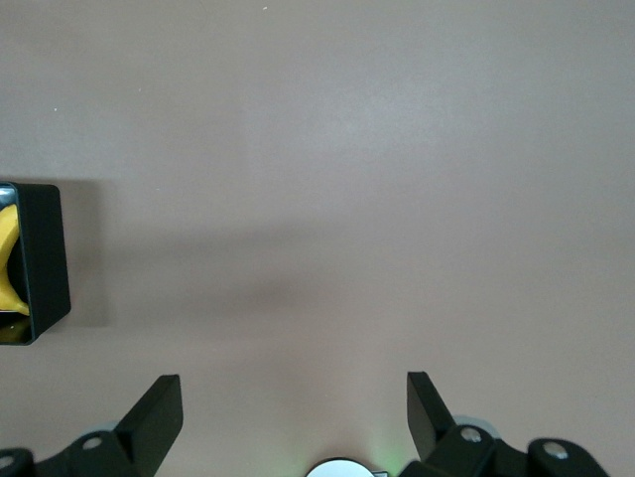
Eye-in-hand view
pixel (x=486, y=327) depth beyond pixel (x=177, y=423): 523 millimetres
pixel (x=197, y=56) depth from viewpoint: 589 millimetres
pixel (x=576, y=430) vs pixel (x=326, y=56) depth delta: 118 millimetres
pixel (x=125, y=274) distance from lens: 661 millimetres
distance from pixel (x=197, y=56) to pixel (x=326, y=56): 199 millimetres
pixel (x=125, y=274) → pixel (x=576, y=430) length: 864 millimetres
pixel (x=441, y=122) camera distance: 602 millimetres
